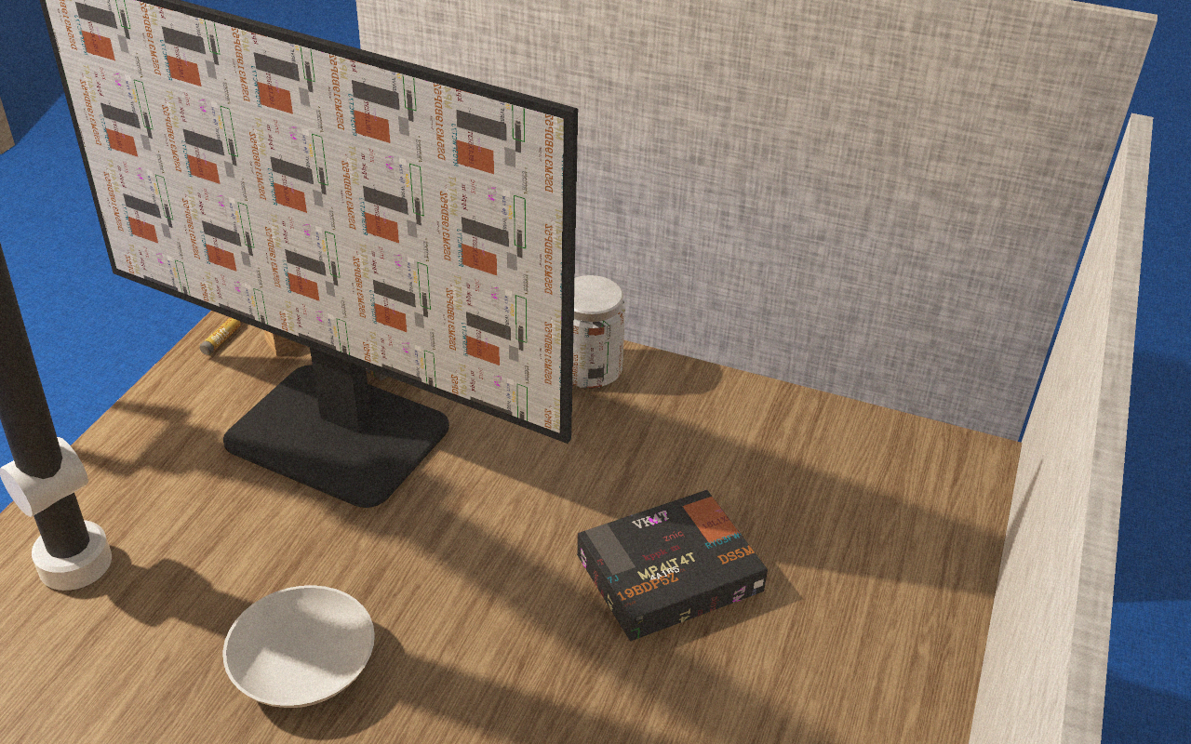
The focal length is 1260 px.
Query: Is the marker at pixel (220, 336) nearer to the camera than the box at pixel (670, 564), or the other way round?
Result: The box is nearer the lens.
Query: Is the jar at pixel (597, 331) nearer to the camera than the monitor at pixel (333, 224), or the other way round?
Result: The monitor is nearer the lens.
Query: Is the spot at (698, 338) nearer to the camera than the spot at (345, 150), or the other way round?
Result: The spot at (345, 150) is nearer the lens.
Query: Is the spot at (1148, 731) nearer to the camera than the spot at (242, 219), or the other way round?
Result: The spot at (242, 219) is nearer the lens.
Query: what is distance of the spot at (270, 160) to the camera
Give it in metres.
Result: 1.24 m or so.
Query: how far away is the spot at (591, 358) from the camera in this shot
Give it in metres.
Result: I'd say 1.50 m.
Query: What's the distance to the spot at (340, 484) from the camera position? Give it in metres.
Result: 1.38 m from the camera.
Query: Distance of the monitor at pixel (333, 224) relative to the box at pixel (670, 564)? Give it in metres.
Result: approx 0.48 m
